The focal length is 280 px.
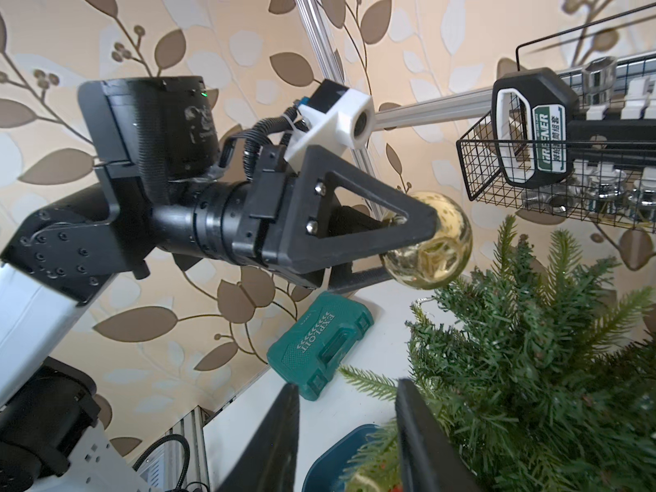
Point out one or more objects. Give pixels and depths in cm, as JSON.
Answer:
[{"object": "shiny gold ornament", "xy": [436, 247], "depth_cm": 15.4}]

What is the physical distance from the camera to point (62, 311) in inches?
8.46

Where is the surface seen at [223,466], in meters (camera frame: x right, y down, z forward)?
(-0.232, 0.460, 0.633)

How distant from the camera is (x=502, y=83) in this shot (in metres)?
0.283

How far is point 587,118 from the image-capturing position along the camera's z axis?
0.778ft

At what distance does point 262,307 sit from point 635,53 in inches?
32.57

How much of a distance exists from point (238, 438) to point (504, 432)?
682mm

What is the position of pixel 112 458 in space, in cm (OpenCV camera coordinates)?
(-28.7, 26.5, 38.4)

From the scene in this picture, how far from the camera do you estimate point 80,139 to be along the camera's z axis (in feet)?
1.788

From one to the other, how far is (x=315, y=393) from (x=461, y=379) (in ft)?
1.654

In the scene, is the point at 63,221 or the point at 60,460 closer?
the point at 63,221

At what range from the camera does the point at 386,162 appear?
0.769 m

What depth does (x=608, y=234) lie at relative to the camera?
396 millimetres

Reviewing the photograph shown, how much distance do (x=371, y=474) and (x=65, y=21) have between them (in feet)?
2.499

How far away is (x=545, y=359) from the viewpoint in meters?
0.153

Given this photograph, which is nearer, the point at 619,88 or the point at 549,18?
the point at 619,88

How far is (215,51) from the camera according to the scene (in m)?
0.607

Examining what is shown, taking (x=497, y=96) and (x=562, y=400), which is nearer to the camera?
(x=562, y=400)
